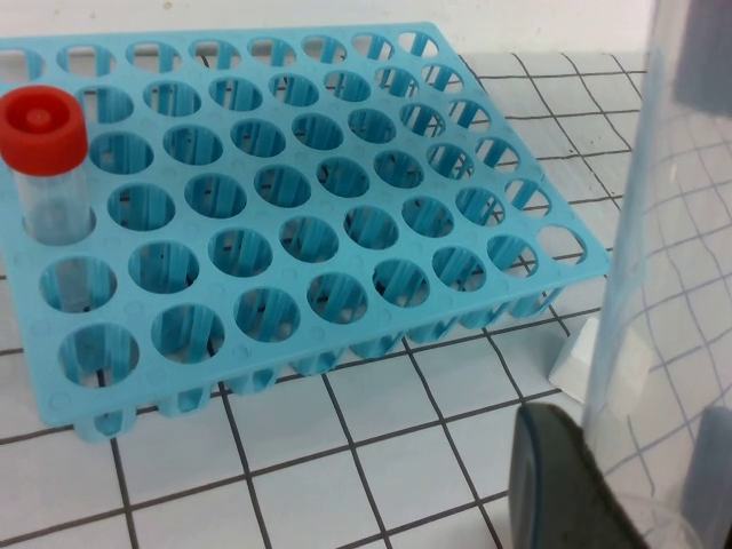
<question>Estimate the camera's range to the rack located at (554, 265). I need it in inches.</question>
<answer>14.1 inches</answer>
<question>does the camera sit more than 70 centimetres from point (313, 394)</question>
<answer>nope</answer>
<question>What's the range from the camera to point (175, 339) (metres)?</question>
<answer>0.298 metres</answer>
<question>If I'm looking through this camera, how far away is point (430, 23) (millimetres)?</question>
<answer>490 millimetres</answer>
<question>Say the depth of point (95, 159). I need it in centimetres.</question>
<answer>33.3 centimetres</answer>
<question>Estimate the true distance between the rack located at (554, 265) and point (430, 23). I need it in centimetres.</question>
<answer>22.4 centimetres</answer>
